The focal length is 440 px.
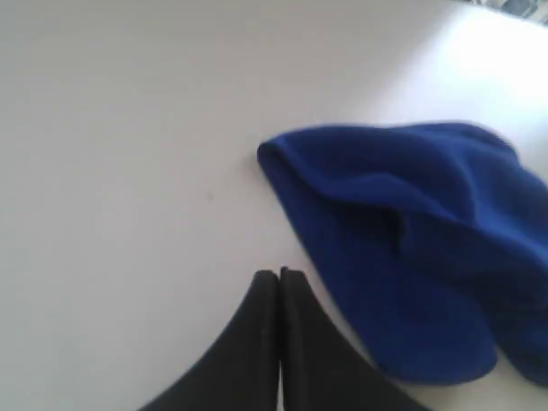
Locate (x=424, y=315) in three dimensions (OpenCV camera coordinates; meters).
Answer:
(0.092, 0.067, 0.275)

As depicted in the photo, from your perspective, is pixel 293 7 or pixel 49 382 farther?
pixel 293 7

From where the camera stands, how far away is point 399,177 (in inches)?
11.48

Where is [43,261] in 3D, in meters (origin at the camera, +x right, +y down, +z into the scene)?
(-0.113, 0.027, 0.219)

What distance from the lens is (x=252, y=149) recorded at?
1.052ft

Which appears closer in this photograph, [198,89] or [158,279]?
[158,279]

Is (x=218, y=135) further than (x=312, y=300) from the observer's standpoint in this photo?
Yes

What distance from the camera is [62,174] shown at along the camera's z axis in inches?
9.81

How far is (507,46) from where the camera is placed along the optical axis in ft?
2.12

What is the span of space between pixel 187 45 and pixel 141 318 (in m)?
0.23

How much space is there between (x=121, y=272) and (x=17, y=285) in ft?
0.15

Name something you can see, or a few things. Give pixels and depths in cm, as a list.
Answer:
- towel (417, 250): 26.9 cm

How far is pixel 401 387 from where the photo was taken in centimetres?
26.3

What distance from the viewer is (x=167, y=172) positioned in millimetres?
280

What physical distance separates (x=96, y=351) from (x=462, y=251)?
20.1 centimetres

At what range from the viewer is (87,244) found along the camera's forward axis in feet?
0.76

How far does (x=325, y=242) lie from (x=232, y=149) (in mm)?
94

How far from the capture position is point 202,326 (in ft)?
0.76
